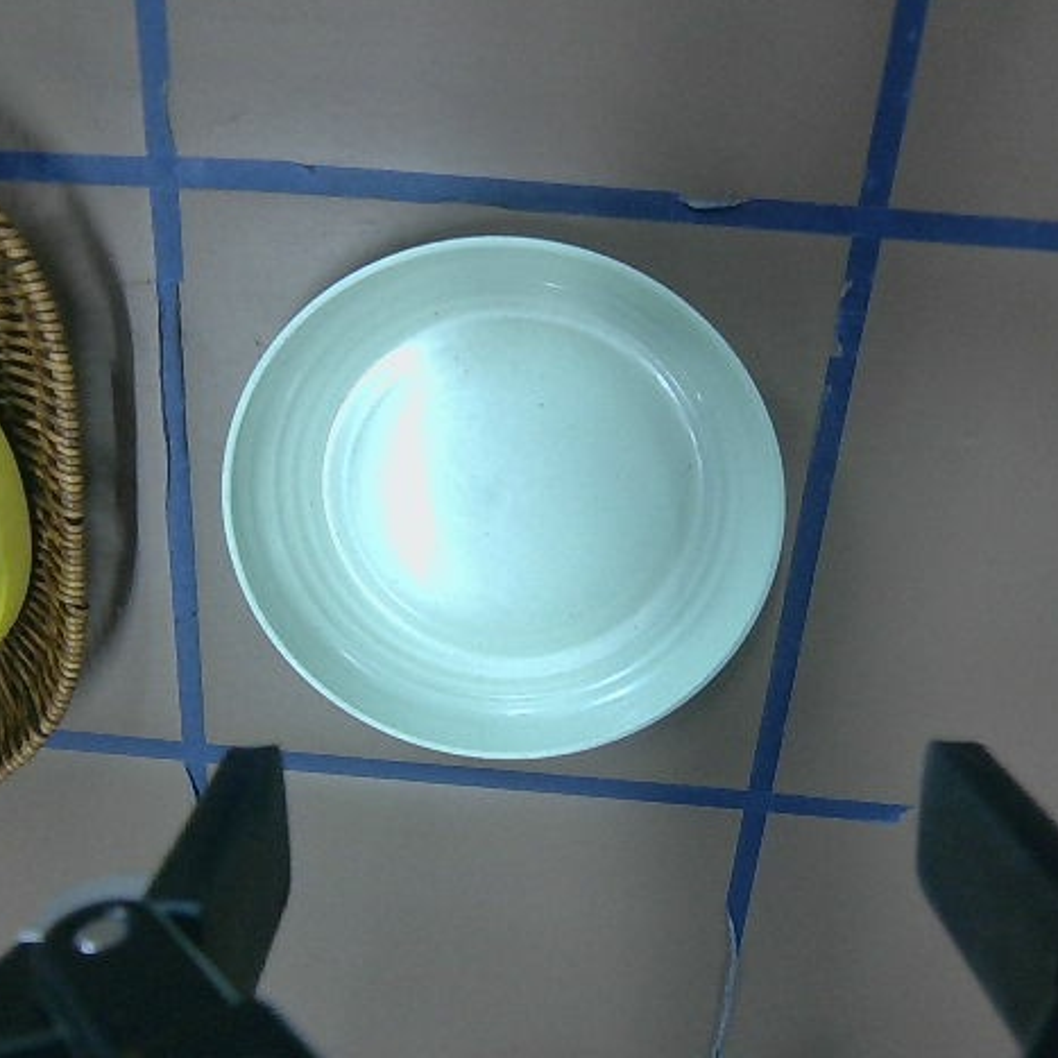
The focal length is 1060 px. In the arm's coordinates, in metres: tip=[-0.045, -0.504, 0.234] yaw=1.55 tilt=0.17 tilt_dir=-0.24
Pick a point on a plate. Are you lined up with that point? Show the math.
Plate: at (504, 474)
Spot straight below the gripper: (594, 388)
Offset right in the picture ≈ -0.032 m
Offset up in the picture ≈ -0.033 m
Picture right, in the arm's axes = (cos(yaw), sin(yaw)) = (cos(1.55), sin(1.55)) = (0.021, 1.000)
Picture up, in the arm's axes = (-sin(yaw), cos(yaw)) = (-1.000, 0.021)
Move = offset right × picture right + offset up × picture up = -0.032 × (0.021, 1.000) + (-0.033) × (-1.000, 0.021) = (0.032, -0.033) m
New position = tip + move = (-0.045, -0.504) + (0.032, -0.033) = (-0.013, -0.537) m
Distance to move = √(0.032² + (-0.033)²) = 0.046 m
Lined up (within 0.02 m)? 0.046 ≥ 0.02, so no
